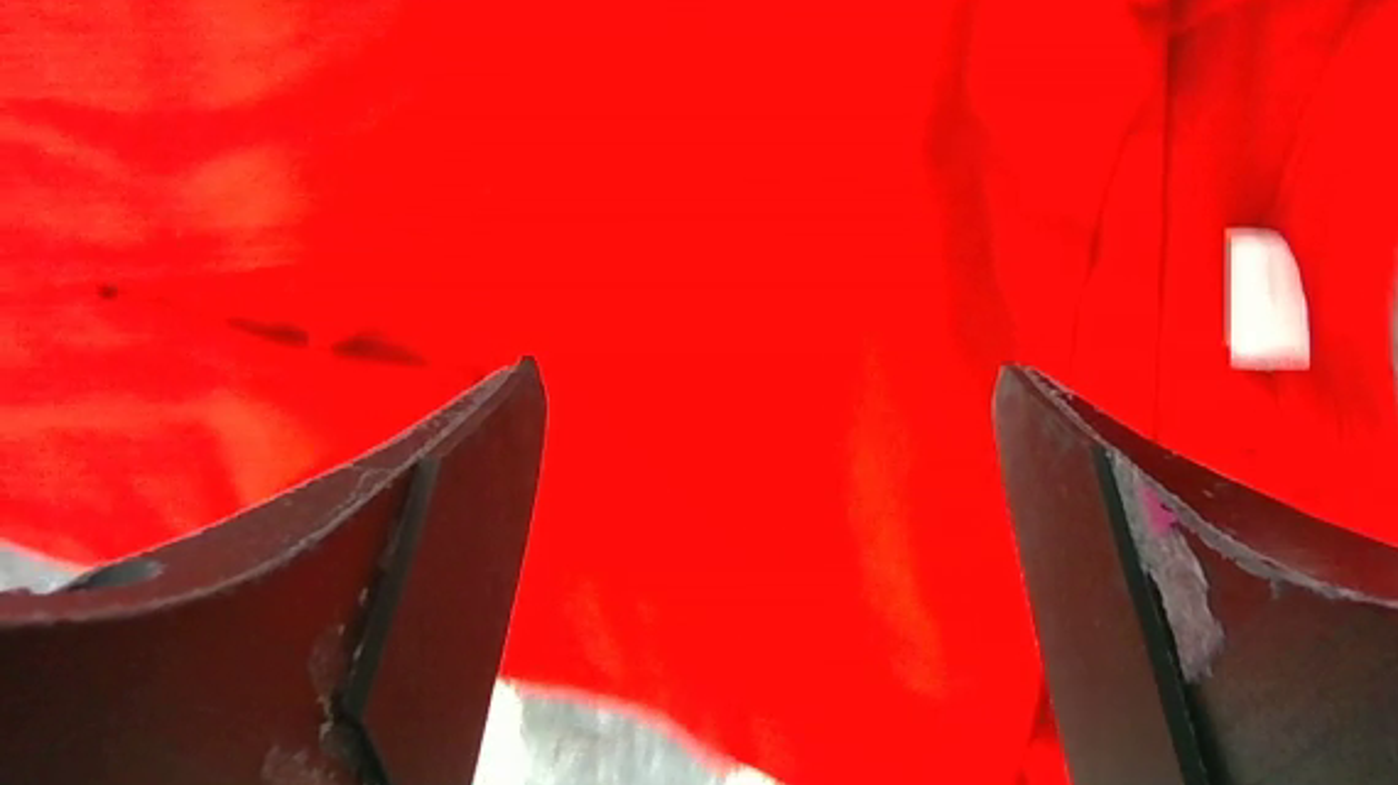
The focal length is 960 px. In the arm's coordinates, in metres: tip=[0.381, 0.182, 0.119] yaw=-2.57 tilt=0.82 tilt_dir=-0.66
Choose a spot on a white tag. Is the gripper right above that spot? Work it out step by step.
White tag: at (1266, 307)
Where the gripper would land: (895, 304)
Offset right in the picture ≈ 0.080 m
Offset up in the picture ≈ 0.003 m
Picture right, in the arm's axes = (cos(yaw), sin(yaw)) = (cos(-2.57), sin(-2.57)) = (-0.841, -0.541)
Picture up, in the arm's axes = (-sin(yaw), cos(yaw)) = (0.541, -0.841)
Move = offset right × picture right + offset up × picture up = 0.080 × (-0.841, -0.541) + 0.003 × (0.541, -0.841) = (-0.066, -0.046) m
Goal = tip + move = (0.381, 0.182) + (-0.066, -0.046) = (0.315, 0.136) m
Distance to move = √((-0.066)² + (-0.046)²) = 0.080 m
Lined up (within 0.02 m)? 0.080 ≥ 0.02, so no
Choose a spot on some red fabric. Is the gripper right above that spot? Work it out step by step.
Red fabric: at (852, 87)
Where the gripper would land: (895, 304)
Offset right in the picture ≈ -0.010 m
Offset up in the picture ≈ 0.051 m
Picture right, in the arm's axes = (cos(yaw), sin(yaw)) = (cos(-2.57), sin(-2.57)) = (-0.841, -0.541)
Picture up, in the arm's axes = (-sin(yaw), cos(yaw)) = (0.541, -0.841)
Move = offset right × picture right + offset up × picture up = -0.010 × (-0.841, -0.541) + 0.051 × (0.541, -0.841) = (0.036, -0.037) m
Goal = tip + move = (0.381, 0.182) + (0.036, -0.037) = (0.417, 0.145) m
Distance to move = √(0.036² + (-0.037)²) = 0.052 m
Lined up (within 0.02 m)? 0.052 ≥ 0.02, so no
